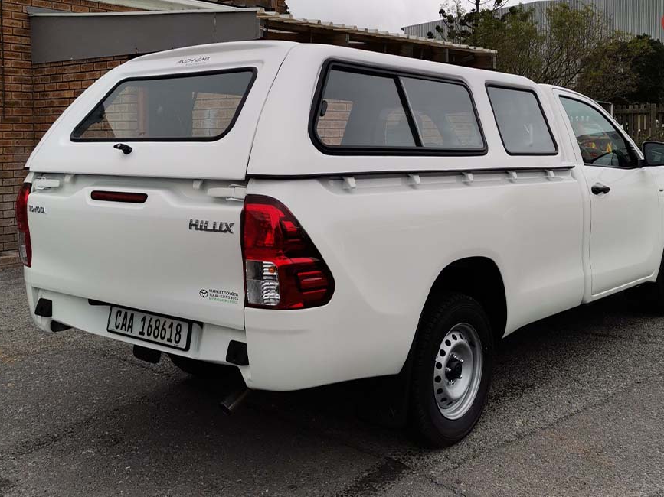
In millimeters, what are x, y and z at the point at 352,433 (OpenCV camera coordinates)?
(108, 967, 4018)

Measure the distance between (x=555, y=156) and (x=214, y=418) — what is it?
2.54 m

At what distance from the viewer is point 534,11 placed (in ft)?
92.3

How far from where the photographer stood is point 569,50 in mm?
20929

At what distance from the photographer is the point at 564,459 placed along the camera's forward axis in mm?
3647

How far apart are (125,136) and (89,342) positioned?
258 cm

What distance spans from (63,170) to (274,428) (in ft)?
5.60

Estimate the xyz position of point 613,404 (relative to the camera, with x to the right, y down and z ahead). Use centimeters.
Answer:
(160, 89, 434)

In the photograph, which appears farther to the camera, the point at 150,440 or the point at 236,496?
the point at 150,440

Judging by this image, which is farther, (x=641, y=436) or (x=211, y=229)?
(x=641, y=436)

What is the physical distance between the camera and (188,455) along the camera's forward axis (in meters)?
3.81

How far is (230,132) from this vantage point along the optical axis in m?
3.21

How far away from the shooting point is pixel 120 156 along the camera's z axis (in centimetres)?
358

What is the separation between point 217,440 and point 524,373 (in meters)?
2.06

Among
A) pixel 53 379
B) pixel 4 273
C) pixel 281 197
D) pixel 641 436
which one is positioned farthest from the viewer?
pixel 4 273

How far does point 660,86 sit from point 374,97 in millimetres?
31647

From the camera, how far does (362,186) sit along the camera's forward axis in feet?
10.8

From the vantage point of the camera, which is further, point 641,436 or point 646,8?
point 646,8

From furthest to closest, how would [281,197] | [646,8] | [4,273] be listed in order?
[646,8], [4,273], [281,197]

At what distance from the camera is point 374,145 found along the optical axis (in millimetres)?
3463

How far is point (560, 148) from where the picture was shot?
4.78 meters

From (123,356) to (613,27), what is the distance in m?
40.4

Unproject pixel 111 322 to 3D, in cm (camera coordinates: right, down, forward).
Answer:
(-104, 35, 365)
